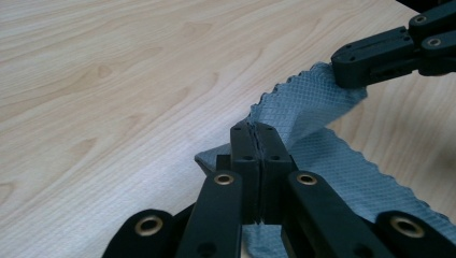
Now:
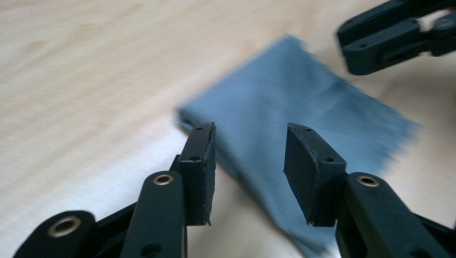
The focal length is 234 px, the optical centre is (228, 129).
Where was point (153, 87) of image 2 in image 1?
hidden
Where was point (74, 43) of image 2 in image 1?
[126, 141]
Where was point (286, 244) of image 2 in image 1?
out of view
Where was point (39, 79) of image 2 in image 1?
[92, 190]
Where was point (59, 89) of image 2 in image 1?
[115, 205]
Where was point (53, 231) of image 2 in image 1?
on the gripper
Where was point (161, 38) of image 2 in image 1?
[215, 132]
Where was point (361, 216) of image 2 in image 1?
on the gripper
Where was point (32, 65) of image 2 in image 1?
[84, 171]
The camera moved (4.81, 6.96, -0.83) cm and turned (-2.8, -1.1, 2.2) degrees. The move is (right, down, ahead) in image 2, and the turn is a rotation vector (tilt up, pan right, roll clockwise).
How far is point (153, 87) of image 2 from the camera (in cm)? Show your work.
In image 1: hidden, so can't triangulate
Depth ≈ 16.6 cm
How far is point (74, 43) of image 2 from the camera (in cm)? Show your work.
In image 1: (126, 141)
Lens distortion: small
Corrected for the turn = (126, 141) rotated by (2.8, 1.1, -2.2) degrees = (132, 133)
Shift in y = 133 − 43 = 90 px
Pixels from centre = 133 − 129 = 4 px
Depth = (focal length × move down − pixels from centre × move ahead) ÷ shift = (234 × 6.96 − 4 × (-0.83)) ÷ 90 = (1628.64 − (-3.32)) ÷ 90 = 1631.96 ÷ 90 = 18.1 cm
